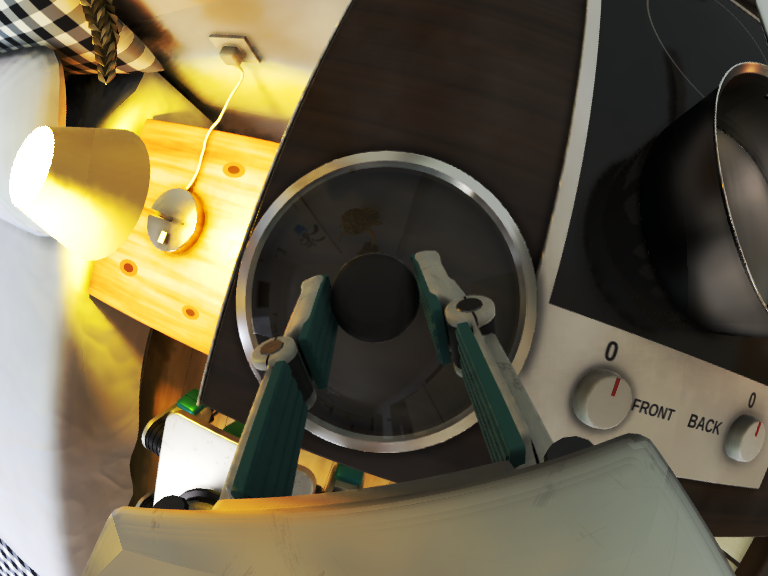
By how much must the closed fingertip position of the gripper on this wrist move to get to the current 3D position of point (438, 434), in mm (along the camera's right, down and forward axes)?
(35, 77, 36)

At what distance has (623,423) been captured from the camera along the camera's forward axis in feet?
0.709

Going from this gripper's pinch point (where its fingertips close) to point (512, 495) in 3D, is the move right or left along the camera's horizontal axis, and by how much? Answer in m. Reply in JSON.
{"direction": "right", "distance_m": 0.021}

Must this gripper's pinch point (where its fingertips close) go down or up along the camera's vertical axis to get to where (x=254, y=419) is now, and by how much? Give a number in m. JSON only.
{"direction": "down", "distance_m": 0.029}

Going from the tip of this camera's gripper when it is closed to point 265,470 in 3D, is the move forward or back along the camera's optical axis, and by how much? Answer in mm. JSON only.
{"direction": "back", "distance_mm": 84}

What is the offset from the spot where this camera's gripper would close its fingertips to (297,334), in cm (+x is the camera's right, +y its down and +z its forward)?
(-2.8, 1.0, -3.2)

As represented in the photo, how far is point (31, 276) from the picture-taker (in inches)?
24.85

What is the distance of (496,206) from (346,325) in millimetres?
112

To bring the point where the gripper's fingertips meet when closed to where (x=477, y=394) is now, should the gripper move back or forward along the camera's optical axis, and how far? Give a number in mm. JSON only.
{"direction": "back", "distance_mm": 73}

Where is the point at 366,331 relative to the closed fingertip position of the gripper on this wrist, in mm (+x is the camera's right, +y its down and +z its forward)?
(-4, 12, -2)

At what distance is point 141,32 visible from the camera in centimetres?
56.1

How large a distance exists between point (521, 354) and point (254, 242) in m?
0.170

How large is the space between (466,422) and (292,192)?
169mm

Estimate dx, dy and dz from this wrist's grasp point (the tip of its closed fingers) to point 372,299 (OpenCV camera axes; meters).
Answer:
(-0.001, -0.002, -0.002)

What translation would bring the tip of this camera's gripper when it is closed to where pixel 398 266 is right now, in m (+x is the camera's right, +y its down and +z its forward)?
(0.010, -0.016, -0.001)

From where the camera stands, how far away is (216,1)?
0.449 m

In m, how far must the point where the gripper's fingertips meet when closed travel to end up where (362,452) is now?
0.118

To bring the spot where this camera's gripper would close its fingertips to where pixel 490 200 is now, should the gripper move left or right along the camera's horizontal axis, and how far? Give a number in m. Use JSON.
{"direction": "right", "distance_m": 0.066}

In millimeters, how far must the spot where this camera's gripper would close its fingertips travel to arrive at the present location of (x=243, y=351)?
121

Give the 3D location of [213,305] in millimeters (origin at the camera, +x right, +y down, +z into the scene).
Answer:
(-299, 31, 634)
